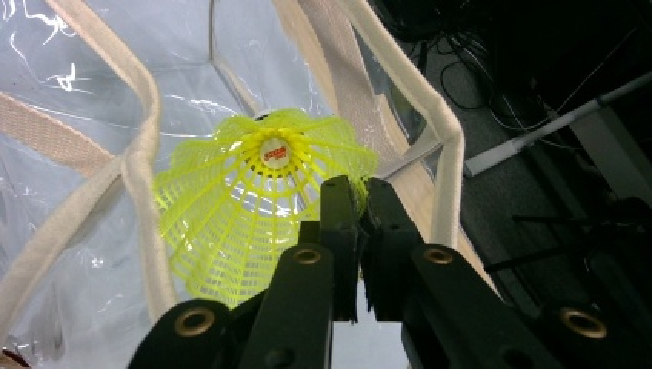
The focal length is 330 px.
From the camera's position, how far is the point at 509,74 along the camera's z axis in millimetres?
1526

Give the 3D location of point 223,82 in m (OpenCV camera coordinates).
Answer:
(-0.098, -0.100, 0.324)

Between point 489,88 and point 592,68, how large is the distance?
38.2 centimetres

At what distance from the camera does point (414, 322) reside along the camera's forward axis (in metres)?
0.072

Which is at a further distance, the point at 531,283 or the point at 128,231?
the point at 531,283

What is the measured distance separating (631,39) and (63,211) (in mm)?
1672

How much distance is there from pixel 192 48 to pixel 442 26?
1443 millimetres

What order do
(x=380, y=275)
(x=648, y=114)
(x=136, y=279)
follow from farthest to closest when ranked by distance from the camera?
(x=648, y=114) → (x=136, y=279) → (x=380, y=275)

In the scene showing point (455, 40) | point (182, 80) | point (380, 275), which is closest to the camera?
point (380, 275)

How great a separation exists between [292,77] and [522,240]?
129.9 cm

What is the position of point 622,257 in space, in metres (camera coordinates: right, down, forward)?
(0.739, 0.180, 0.823)

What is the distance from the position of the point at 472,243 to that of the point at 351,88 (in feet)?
3.922

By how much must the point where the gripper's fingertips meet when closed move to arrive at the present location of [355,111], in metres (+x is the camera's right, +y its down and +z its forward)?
(0.007, -0.046, 0.059)

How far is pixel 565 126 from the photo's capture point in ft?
4.304

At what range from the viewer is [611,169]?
1225mm

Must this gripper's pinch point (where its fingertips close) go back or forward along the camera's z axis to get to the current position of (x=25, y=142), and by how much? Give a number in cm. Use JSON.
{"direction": "forward", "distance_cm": 1.9}

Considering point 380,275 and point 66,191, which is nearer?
point 380,275

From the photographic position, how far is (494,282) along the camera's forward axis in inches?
46.41

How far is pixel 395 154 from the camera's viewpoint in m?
0.152

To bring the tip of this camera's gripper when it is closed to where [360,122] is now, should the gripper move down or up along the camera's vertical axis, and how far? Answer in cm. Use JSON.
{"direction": "up", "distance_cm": 4.0}

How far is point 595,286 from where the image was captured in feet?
2.715

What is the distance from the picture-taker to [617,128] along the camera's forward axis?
1165 millimetres

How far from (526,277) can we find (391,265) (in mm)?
1417

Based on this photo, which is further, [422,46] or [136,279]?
[422,46]

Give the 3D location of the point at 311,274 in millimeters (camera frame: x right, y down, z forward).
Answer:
(-3, 18, 66)

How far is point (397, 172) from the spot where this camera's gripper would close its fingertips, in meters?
0.057

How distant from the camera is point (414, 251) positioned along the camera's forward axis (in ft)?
0.241
